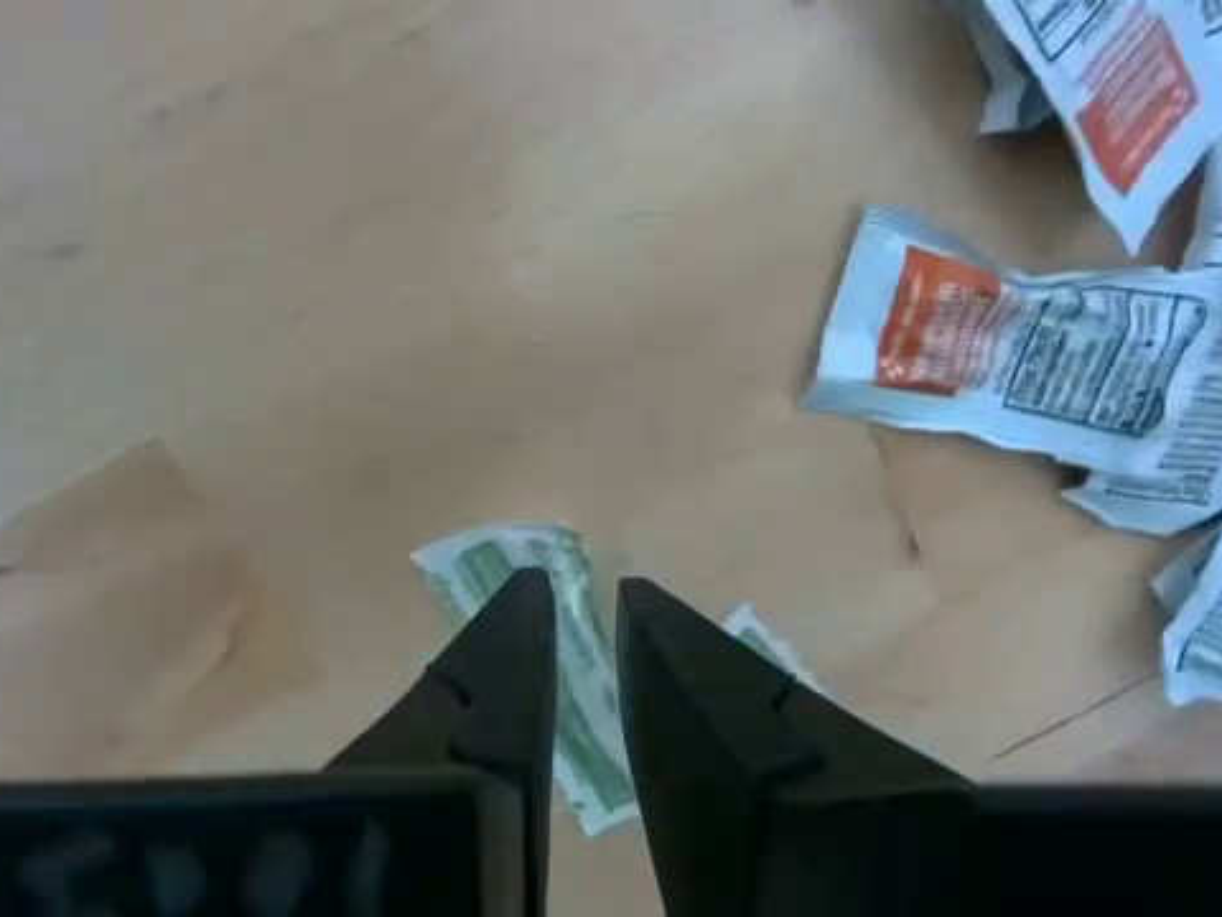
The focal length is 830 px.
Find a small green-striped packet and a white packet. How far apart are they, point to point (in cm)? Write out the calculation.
Small green-striped packet: pixel (469, 561), depth: about 12.9 cm
White packet: pixel (996, 355), depth: about 12.9 cm
Difference across the image: about 8.9 cm
Depth difference = 12.9 - 12.9 = 0.0 cm
Straight-line distance = sqrt(difference across the image^2 + depth difference^2) = sqrt(8.9^2 + 0.0^2) = 8.9 cm
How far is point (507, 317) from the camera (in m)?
0.122
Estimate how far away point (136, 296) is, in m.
0.115
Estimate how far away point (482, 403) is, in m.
0.124
